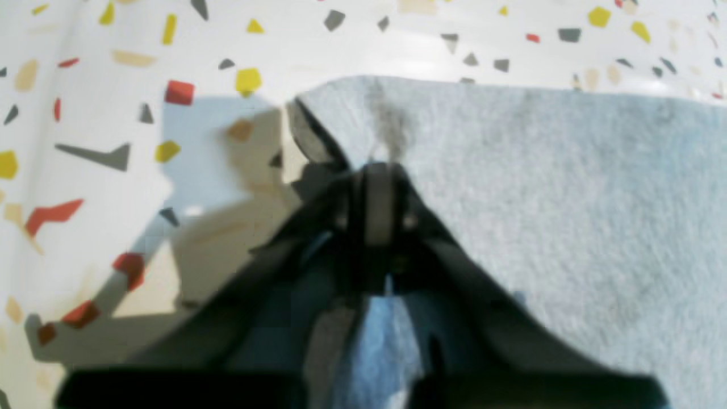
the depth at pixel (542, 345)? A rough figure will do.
6 cm
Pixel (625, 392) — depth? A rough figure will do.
4 cm
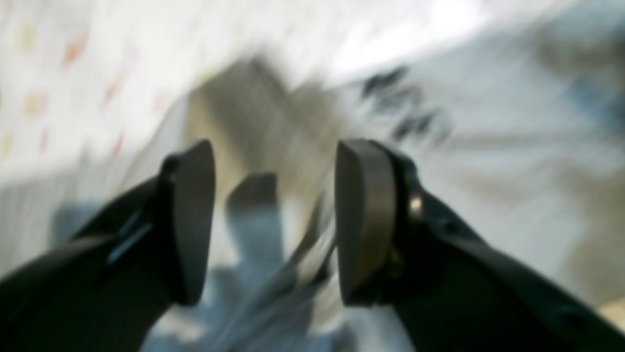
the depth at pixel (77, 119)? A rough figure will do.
20 cm
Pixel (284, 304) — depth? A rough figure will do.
18 cm
